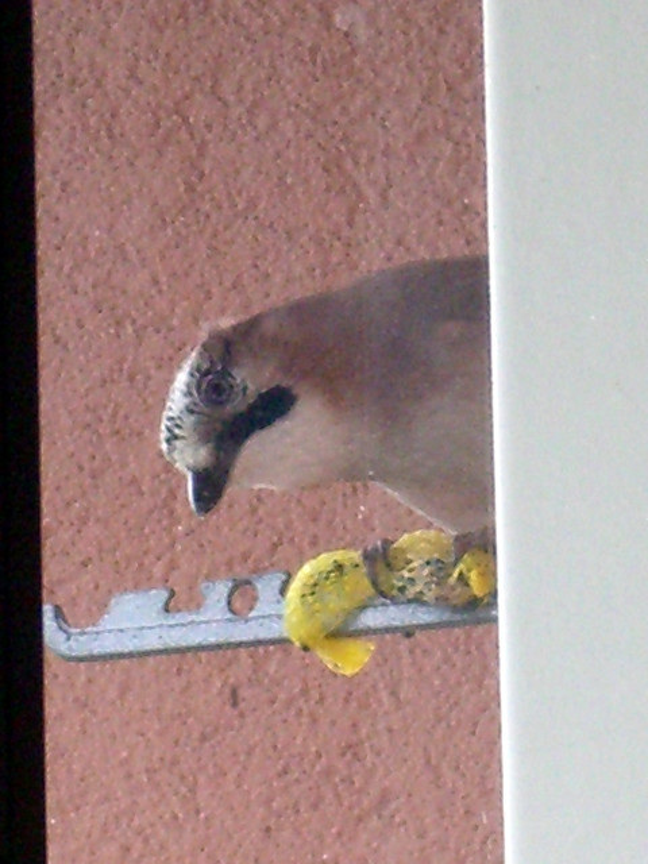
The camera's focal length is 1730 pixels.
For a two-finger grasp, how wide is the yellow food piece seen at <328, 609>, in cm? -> 3.2
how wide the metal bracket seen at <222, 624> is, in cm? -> 2.3
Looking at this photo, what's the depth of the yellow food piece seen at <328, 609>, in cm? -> 59.7
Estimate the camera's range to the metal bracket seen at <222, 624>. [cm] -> 62.5
